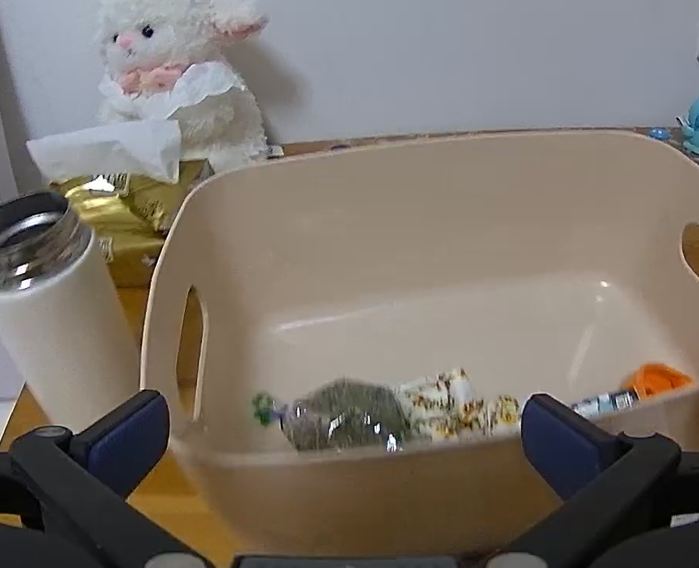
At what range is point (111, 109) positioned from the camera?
45.1 cm

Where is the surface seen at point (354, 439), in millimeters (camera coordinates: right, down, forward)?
(2, 76, 278)

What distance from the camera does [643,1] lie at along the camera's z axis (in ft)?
1.678

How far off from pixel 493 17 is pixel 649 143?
28.1 cm

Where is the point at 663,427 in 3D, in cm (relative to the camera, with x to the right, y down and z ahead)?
(11.2, 5.2, 18.2)

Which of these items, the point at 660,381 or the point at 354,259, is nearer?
the point at 660,381

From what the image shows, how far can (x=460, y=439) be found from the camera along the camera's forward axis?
169 millimetres

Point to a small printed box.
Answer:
(604, 402)

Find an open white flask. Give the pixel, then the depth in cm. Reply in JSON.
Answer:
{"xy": [51, 305], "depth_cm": 22.4}

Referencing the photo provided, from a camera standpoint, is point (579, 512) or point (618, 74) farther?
point (618, 74)

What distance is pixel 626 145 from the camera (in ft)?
1.069

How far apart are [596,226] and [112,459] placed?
0.337 m

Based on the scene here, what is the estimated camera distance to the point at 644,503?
0.251 feet

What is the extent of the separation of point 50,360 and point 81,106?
0.422 meters

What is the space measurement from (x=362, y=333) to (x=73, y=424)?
183mm

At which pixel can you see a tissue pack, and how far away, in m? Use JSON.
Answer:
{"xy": [113, 188], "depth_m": 0.418}

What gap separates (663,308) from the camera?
336 millimetres

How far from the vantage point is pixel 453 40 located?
0.543 meters

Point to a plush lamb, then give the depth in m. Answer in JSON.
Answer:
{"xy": [175, 63], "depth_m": 0.440}

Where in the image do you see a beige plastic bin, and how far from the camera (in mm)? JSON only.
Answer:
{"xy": [503, 188], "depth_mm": 343}

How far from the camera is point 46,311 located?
22.4 cm

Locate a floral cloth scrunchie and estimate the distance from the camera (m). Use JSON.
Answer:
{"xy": [448, 406], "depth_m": 0.297}

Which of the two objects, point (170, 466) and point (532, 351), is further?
point (532, 351)
